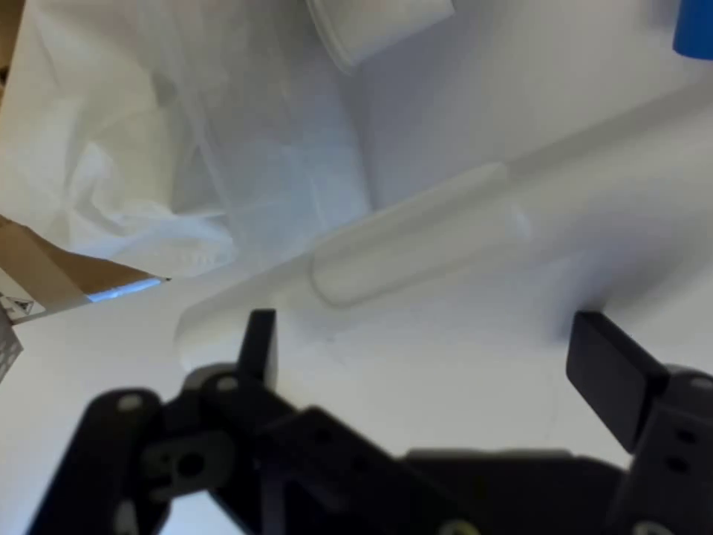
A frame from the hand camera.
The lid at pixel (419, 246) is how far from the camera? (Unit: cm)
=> It's roughly 14.0 cm from the lens.
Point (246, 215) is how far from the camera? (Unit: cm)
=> It's roughly 19.5 cm from the lens.
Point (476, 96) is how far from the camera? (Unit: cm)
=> It's roughly 25.6 cm from the lens.
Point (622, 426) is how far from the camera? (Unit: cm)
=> It's roughly 13.8 cm from the lens.
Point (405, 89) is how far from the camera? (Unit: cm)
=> It's roughly 25.7 cm from the lens.
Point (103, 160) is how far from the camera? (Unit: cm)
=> It's roughly 17.6 cm from the lens.
